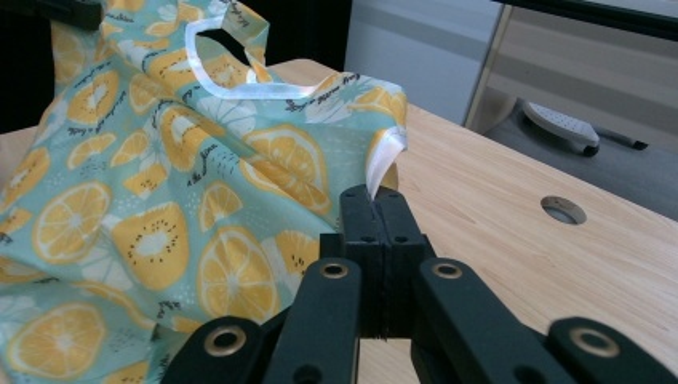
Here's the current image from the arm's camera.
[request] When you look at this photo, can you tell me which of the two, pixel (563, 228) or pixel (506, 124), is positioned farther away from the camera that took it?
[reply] Pixel (506, 124) is further.
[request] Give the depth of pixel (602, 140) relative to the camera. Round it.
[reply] Roughly 172 centimeters from the viewpoint.
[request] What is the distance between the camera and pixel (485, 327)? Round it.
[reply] About 5 centimeters.
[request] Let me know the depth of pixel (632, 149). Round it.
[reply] Roughly 169 centimeters from the viewpoint.
